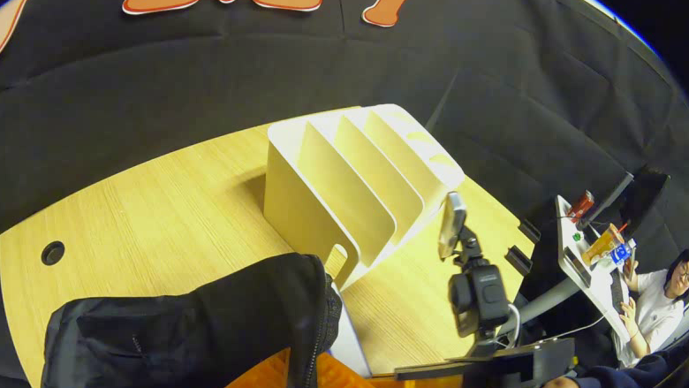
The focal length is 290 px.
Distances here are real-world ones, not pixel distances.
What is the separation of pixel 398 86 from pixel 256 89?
22.47 inches

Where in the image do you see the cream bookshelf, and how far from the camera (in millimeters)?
(355, 186), 436 millimeters

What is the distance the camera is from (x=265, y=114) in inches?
27.54

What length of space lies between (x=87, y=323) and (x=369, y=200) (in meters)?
0.442

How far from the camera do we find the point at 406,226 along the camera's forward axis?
51.5 cm

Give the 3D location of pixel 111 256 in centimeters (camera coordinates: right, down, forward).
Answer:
(-39.4, 10.3, 35.1)

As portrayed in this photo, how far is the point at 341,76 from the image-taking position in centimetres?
75.0

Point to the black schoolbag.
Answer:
[161, 344]

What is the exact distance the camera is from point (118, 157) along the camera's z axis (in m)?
0.460

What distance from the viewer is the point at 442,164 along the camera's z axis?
0.590 metres

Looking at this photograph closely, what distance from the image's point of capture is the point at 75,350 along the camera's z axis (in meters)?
0.168

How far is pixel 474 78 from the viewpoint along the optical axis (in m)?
1.019

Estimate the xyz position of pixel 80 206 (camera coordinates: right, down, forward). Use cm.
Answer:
(-53.8, -0.5, 39.9)

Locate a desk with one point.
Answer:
[605, 291]

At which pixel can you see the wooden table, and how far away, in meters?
[161, 211], 0.453 meters

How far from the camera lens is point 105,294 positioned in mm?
298

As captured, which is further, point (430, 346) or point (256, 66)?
point (256, 66)

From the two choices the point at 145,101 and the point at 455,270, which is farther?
the point at 455,270

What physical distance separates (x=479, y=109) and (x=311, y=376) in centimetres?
124.9

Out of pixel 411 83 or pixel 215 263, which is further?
pixel 411 83

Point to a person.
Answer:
(661, 308)

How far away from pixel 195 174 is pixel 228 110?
188 millimetres
